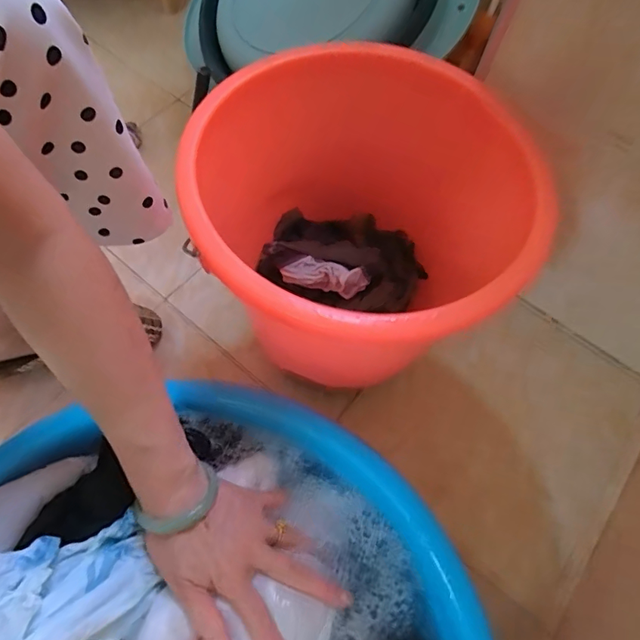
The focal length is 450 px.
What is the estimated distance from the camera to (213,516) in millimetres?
369

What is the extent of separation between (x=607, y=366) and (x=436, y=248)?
11.48 inches

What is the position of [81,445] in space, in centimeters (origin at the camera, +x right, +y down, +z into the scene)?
(-21.6, 11.3, 41.0)

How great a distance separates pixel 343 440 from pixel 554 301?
1.305 ft

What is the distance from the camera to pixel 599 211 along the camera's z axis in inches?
20.27

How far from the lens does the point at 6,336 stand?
49.3 centimetres

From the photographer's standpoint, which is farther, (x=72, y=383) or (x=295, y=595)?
(x=295, y=595)

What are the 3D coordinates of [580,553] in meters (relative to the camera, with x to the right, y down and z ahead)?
(0.301, 0.270, 0.555)

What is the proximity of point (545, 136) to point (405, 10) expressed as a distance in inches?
12.30

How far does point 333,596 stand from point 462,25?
67.4cm

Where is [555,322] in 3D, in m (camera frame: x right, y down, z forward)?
(0.335, 0.002, 0.660)

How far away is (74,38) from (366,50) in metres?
0.275

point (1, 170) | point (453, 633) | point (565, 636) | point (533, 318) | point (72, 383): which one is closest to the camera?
point (1, 170)

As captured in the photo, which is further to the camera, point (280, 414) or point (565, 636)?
point (565, 636)

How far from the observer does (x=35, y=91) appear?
0.982ft

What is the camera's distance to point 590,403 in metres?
0.638

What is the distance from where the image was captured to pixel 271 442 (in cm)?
44.2

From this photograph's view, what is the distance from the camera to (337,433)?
1.397 ft

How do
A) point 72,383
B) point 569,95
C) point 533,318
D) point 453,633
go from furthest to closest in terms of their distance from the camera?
point 533,318 > point 569,95 > point 453,633 > point 72,383

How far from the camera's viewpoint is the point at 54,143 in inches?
13.61

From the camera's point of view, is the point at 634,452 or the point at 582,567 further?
the point at 634,452

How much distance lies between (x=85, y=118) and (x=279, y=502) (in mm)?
364

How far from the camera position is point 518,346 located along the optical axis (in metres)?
0.679
